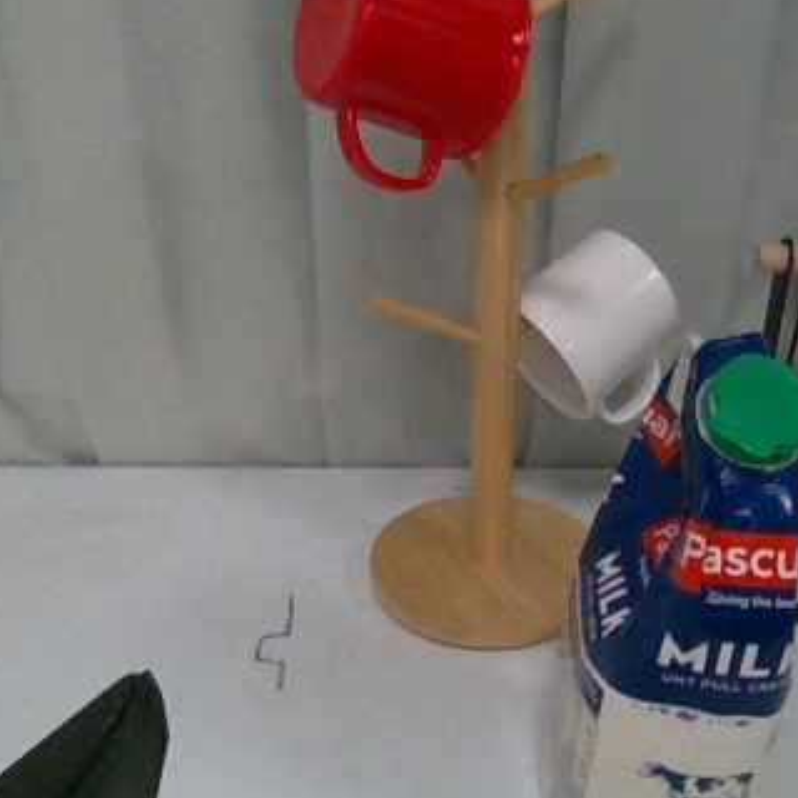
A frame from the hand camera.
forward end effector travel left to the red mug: 11.9 inches
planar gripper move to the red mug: 1.0 inches to the left, 1.1 inches up
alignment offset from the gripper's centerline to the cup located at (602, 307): 2.2 inches to the right, 3.8 inches down
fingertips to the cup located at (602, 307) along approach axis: 14.3 inches
